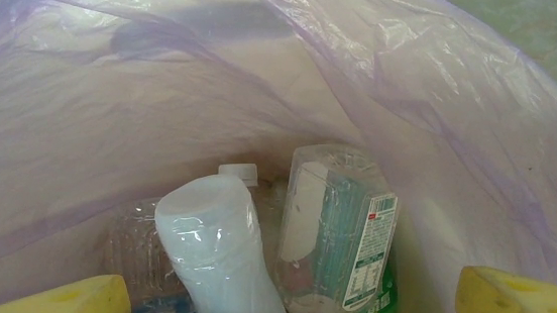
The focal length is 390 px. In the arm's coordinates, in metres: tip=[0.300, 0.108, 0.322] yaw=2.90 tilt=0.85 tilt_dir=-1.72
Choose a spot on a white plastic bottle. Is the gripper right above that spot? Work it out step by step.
White plastic bottle: pixel (206, 220)
Where the gripper would land: (321, 299)
Error right in the picture ≈ -0.051 m
Error up in the picture ≈ 0.036 m
Picture right, in the arm's axes = (cos(yaw), sin(yaw)) = (cos(2.90), sin(2.90)) = (-0.971, 0.239)
Picture up, in the arm's axes = (-sin(yaw), cos(yaw)) = (-0.239, -0.971)
Move = error right × picture right + error up × picture up = -0.051 × (-0.971, 0.239) + 0.036 × (-0.239, -0.971) = (0.041, -0.047) m
Target = tip + move = (0.300, 0.108) + (0.041, -0.047) = (0.341, 0.061) m
Distance to move = √(0.041² + (-0.047)²) = 0.062 m
Lined up (within 0.02 m)? 0.062 ≥ 0.02, so no
